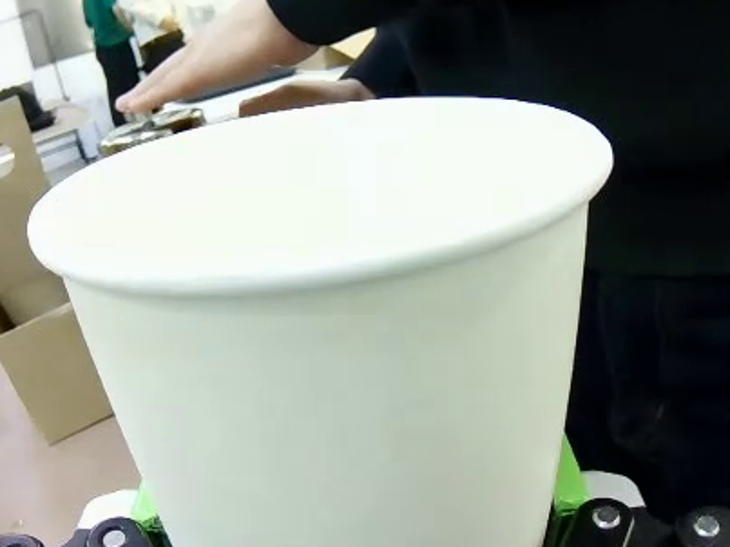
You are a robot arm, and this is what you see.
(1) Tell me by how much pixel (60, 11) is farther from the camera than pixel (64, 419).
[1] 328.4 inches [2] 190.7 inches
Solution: 2
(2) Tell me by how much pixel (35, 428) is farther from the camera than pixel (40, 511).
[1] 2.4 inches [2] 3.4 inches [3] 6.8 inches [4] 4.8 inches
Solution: 2
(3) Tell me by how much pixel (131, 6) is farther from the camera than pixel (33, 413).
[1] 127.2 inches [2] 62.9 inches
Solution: 1
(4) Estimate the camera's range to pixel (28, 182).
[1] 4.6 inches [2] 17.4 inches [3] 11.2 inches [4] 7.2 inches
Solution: 2
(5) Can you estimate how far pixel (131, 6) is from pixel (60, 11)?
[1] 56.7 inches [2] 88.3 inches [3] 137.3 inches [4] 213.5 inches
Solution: 2
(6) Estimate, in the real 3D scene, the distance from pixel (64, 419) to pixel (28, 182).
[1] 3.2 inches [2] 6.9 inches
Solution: 2
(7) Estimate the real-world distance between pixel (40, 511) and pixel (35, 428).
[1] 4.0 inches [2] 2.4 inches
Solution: 1
